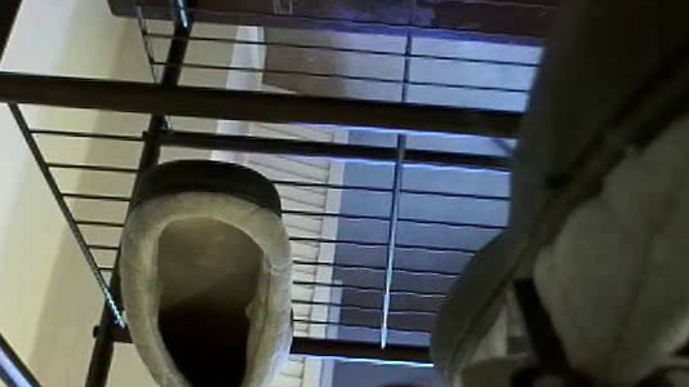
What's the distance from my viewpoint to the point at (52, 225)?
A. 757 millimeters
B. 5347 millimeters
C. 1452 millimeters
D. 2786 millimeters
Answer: C.
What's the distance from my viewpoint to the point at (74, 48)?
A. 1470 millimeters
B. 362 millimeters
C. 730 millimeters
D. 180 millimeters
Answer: A.
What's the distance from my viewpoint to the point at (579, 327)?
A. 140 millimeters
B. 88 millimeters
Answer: A.
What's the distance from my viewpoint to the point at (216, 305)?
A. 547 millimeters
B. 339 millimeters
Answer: A.
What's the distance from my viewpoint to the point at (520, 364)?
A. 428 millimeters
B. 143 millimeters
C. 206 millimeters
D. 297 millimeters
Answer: B.
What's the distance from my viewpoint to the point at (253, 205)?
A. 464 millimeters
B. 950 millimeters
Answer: A.
